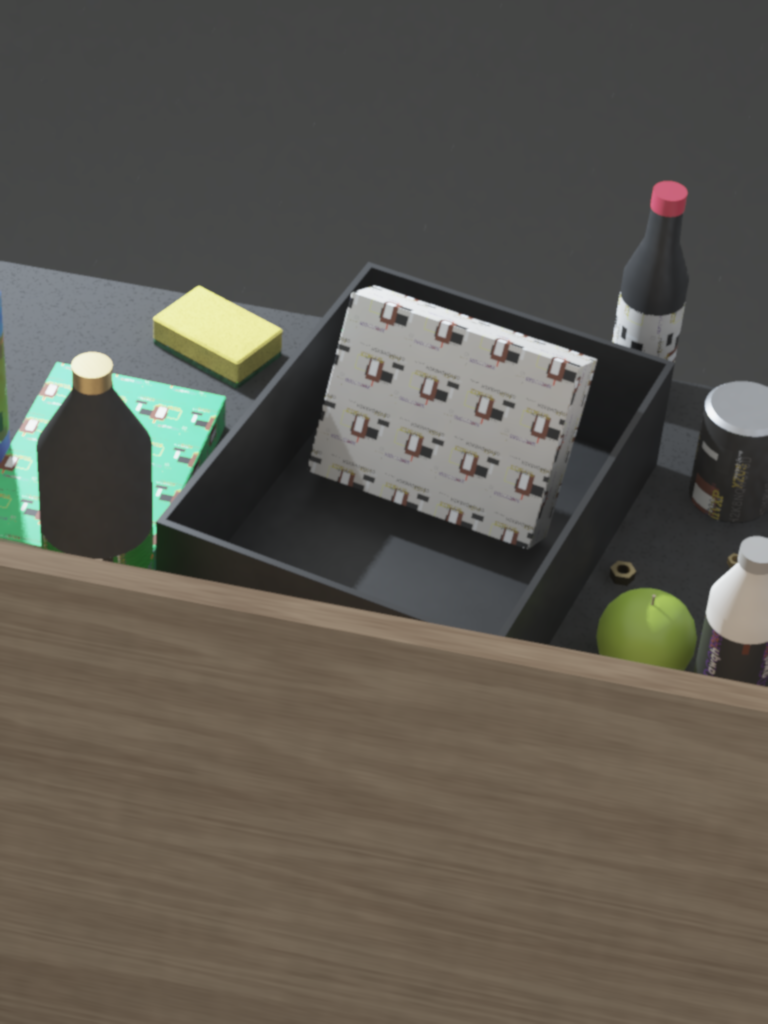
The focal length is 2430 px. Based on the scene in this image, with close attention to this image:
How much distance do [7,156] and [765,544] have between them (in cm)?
240.6

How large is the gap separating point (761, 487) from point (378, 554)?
0.34m

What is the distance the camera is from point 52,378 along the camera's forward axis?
2216 millimetres

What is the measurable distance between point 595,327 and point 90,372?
6.777ft

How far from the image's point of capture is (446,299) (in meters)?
2.21

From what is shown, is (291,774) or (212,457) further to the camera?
(212,457)

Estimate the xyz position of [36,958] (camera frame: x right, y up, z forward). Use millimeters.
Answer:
(-244, -314, 1711)

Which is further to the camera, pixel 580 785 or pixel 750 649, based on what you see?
pixel 750 649

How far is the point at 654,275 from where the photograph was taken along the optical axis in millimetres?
2183

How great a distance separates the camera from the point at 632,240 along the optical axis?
3952mm

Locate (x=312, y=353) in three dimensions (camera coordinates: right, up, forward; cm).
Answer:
(-6.3, 14.0, 215.5)

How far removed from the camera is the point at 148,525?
1888mm

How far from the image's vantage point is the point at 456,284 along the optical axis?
12.587ft

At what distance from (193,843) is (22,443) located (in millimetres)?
652

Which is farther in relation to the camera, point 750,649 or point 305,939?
point 750,649

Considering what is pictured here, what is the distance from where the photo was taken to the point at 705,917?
1.53m

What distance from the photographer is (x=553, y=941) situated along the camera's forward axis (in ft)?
5.18

